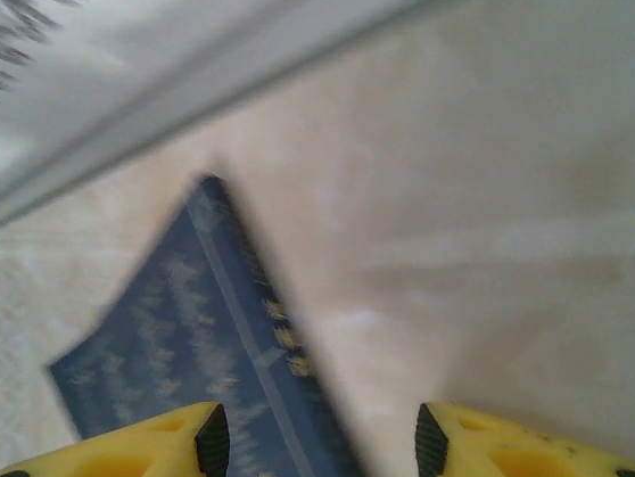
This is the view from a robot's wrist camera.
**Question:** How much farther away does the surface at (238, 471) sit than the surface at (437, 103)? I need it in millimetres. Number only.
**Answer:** 25

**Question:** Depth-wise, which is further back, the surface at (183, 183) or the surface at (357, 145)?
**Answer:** surface at (183, 183)

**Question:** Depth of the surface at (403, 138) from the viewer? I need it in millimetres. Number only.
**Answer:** 107

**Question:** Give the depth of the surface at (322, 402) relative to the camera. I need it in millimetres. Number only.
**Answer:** 115

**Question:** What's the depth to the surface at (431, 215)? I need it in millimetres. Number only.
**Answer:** 100

